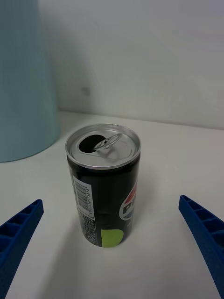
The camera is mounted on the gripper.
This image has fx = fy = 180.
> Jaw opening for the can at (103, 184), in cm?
4.7
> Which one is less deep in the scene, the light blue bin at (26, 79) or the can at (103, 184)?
can
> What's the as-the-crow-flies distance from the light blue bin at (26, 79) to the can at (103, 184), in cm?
18.5
